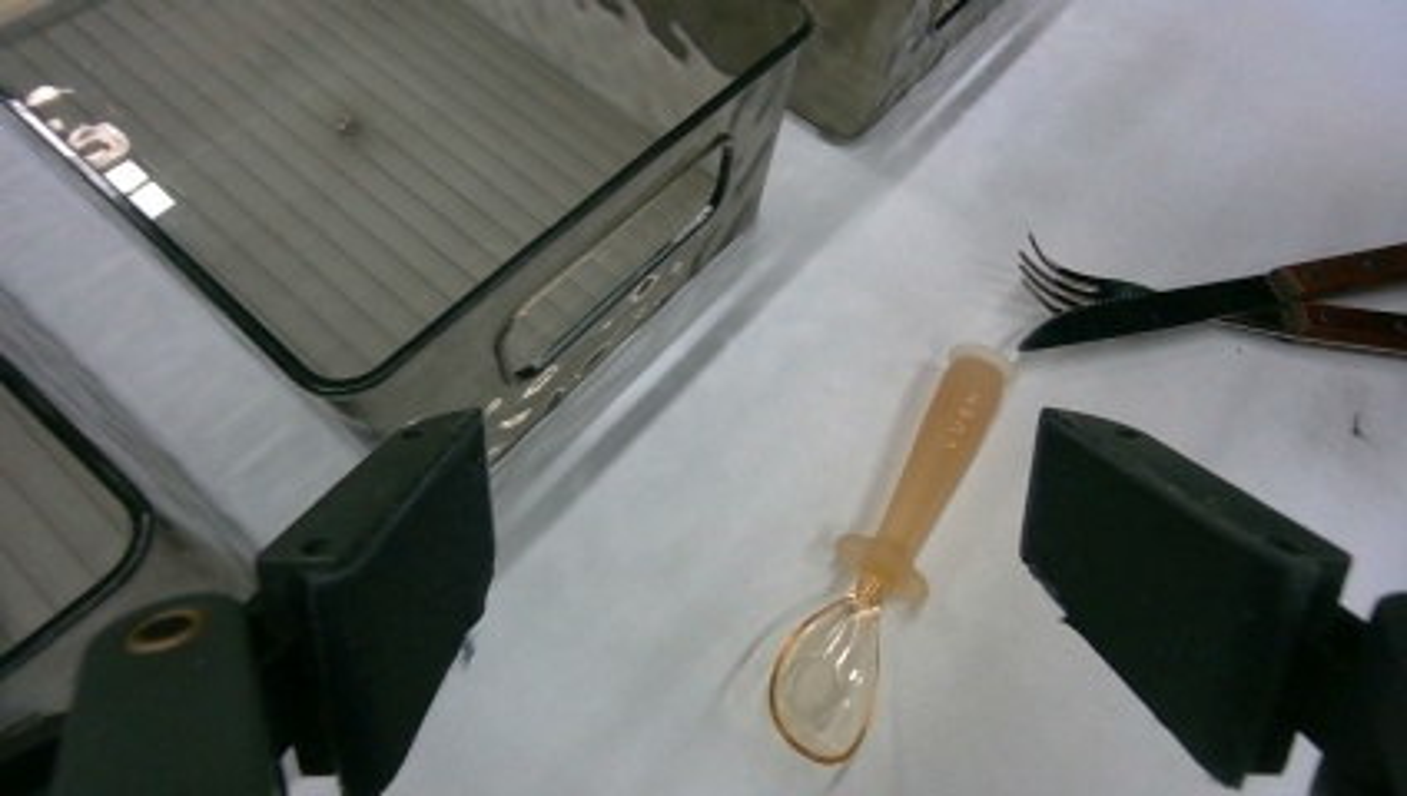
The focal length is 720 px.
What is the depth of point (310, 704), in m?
0.064
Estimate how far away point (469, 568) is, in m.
0.085
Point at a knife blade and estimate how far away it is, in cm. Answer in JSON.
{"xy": [1365, 270], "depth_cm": 25.3}
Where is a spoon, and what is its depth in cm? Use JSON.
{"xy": [824, 691], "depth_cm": 18.5}
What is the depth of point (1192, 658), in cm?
7.1
